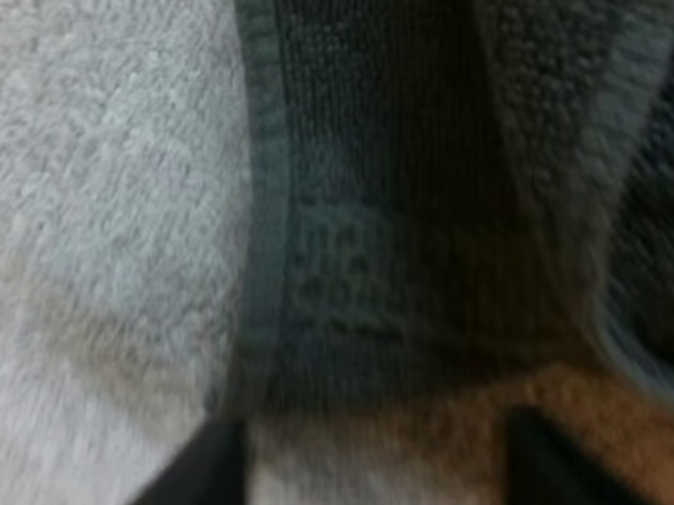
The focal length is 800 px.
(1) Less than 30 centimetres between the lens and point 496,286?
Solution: Yes
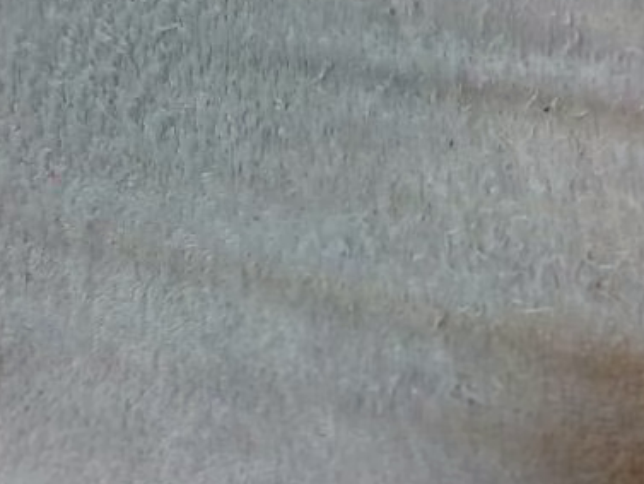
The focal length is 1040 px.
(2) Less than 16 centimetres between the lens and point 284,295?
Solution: No
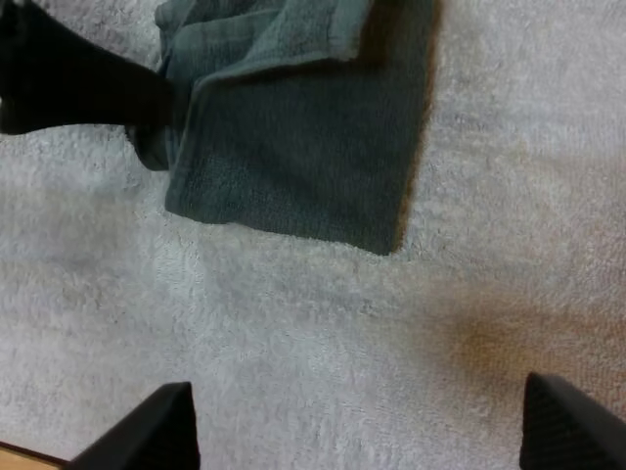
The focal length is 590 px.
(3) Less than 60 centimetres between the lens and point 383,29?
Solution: Yes
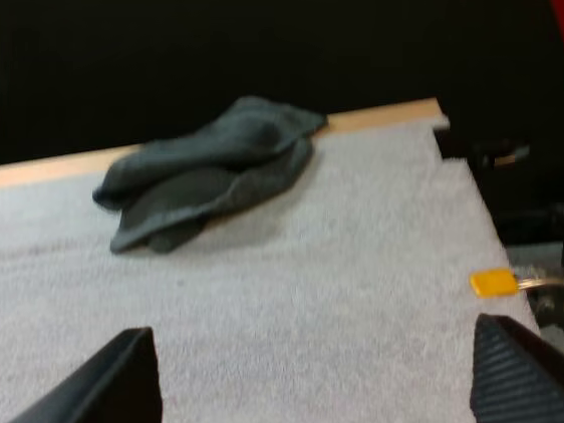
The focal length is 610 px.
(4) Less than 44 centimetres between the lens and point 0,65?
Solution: No
